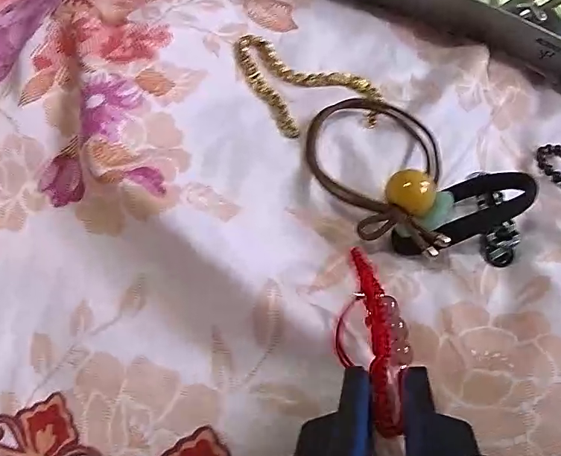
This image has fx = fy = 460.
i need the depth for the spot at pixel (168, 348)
5.1 inches.
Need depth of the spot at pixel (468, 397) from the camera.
4.5 inches.
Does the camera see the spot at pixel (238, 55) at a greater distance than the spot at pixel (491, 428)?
Yes.
